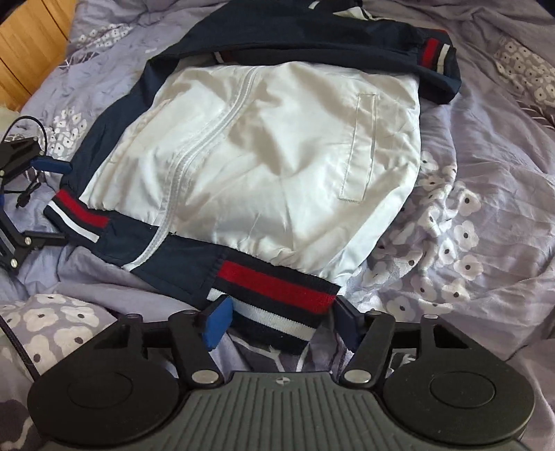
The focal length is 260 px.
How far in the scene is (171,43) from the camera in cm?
40.8

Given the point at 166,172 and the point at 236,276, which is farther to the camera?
the point at 166,172

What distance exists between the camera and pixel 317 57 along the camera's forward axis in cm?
25.4

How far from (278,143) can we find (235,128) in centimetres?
4.9

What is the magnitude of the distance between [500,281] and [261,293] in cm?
16.8

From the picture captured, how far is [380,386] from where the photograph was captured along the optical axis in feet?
0.178

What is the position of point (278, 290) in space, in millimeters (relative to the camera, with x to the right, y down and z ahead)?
(-1, 33, 154)

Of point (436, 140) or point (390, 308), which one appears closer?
point (390, 308)

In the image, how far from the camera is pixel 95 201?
238mm

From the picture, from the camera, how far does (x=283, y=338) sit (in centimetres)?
14.5

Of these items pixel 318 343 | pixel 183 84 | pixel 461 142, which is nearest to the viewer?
pixel 318 343

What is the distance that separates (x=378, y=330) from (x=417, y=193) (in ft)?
0.423

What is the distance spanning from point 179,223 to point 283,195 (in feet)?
0.299

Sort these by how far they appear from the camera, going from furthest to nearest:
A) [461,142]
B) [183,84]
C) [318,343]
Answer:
[183,84] > [461,142] > [318,343]

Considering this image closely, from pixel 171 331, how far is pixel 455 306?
16.2 cm

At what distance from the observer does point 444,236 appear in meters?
0.152

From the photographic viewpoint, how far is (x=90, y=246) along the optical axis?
0.207 metres

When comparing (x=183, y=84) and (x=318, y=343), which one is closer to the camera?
(x=318, y=343)

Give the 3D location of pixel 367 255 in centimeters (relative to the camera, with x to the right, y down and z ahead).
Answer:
(5.4, 1.1, 15.4)

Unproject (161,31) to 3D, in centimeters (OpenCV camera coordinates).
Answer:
(-29.4, -50.7, 43.8)

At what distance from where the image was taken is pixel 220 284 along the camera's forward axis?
16.5cm

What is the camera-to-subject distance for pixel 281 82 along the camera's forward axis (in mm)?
246

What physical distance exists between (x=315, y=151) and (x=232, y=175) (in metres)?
0.066
